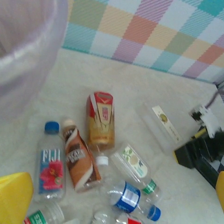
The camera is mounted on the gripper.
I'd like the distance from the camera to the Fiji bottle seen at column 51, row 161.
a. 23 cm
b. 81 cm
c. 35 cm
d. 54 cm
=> c
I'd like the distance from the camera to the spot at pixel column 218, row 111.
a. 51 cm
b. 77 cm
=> b
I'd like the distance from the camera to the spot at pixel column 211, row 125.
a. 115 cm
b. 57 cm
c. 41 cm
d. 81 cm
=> c
